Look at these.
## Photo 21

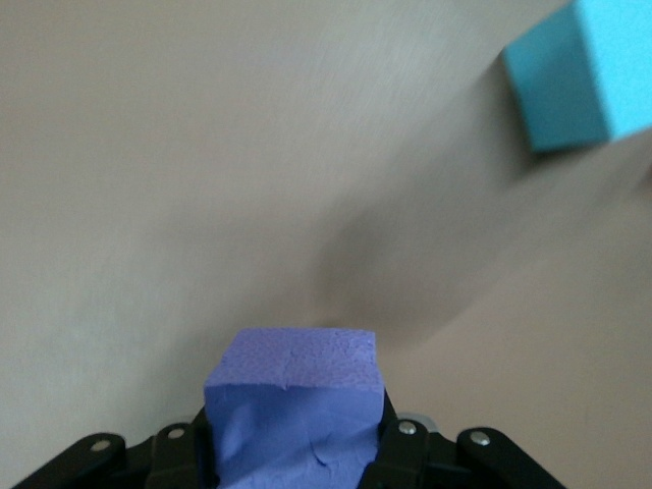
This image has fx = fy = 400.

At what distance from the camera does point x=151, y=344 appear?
9.3 inches
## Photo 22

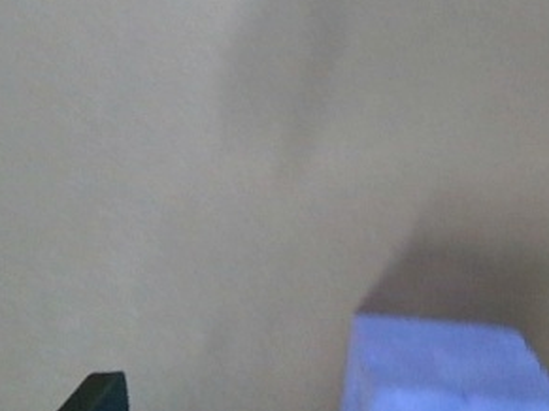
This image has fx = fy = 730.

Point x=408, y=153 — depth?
9.5 inches
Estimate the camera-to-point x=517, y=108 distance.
9.4 inches
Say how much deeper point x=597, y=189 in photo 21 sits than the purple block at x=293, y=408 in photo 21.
4.4 inches
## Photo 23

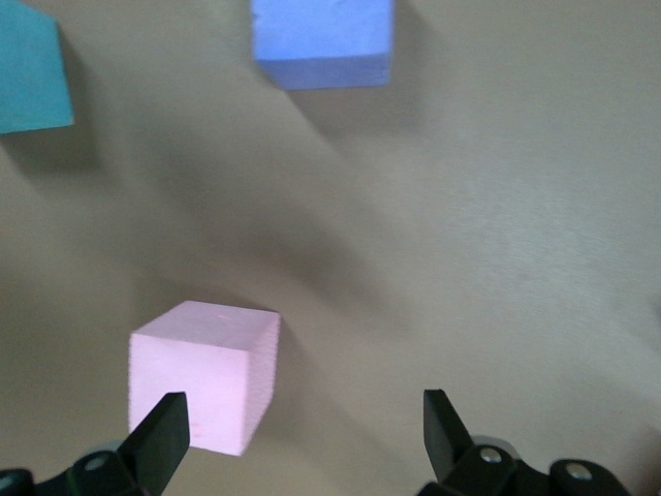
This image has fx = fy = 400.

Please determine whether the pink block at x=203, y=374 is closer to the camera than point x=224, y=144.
yes
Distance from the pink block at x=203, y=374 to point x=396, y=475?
6.0 inches
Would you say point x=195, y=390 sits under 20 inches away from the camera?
yes
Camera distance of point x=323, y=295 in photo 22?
10.0 inches
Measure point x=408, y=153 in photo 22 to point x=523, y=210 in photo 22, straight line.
1.8 inches
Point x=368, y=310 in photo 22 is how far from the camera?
10.0 inches
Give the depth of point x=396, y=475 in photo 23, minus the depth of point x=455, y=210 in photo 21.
1.5 inches
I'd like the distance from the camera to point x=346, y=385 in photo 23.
10.1 inches
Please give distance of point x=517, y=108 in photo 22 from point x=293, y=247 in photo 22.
3.5 inches
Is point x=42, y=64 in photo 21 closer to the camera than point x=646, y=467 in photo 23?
yes
